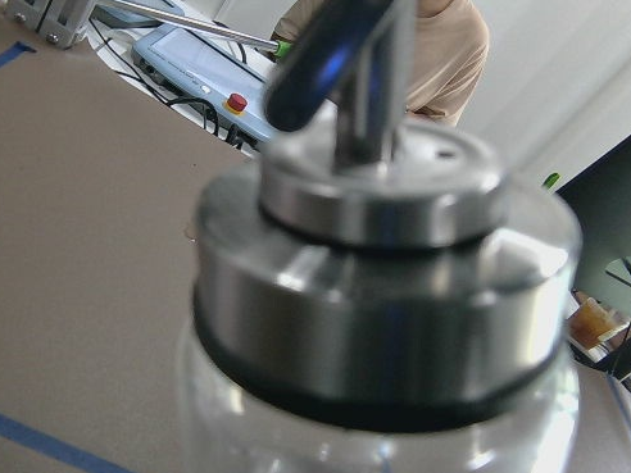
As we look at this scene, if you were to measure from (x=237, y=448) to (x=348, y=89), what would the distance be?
0.487 feet

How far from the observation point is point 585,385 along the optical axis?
761 mm

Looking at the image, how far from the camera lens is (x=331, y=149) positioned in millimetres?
240

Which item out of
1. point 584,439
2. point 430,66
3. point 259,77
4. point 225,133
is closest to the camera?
point 584,439

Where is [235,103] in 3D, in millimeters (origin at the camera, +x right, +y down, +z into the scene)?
(-120, -200, 879)

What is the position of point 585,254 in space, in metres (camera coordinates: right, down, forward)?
(0.387, 0.025, 0.869)

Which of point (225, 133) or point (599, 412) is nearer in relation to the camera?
point (599, 412)

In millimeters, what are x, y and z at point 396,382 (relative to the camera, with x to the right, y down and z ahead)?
(28, 51, 210)

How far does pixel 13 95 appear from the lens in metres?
0.47

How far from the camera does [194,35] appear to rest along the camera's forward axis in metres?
1.02

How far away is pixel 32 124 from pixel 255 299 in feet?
1.10

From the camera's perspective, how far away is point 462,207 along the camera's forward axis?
0.23 meters

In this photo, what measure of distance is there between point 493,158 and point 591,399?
23.22 inches

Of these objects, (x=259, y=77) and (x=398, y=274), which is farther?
(x=259, y=77)

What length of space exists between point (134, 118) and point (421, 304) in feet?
1.41

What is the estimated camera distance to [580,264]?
0.88 meters

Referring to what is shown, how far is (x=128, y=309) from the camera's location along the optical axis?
1.257 feet

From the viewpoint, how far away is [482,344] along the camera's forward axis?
0.23m

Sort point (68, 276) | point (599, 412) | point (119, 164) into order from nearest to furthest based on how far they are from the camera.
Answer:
point (68, 276) → point (119, 164) → point (599, 412)

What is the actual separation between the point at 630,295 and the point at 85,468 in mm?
884

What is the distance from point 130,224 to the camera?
1.454ft

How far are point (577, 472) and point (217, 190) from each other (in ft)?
1.65

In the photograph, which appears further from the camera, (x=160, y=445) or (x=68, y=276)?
(x=68, y=276)
